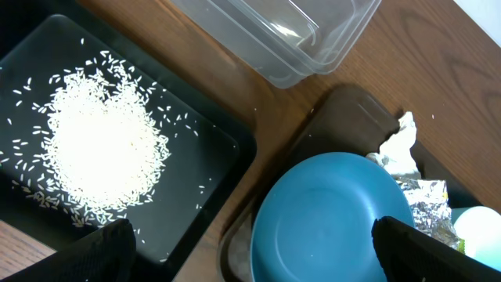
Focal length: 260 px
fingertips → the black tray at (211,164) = 20 cm.
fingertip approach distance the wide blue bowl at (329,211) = 18 cm.
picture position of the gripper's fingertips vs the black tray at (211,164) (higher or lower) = Lower.
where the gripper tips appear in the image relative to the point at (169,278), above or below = Above.
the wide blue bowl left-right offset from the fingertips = 10 cm to the right.
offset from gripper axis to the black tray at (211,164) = 5 cm to the left, 8 cm down.
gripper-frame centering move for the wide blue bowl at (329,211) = 10 cm to the right, 15 cm down.
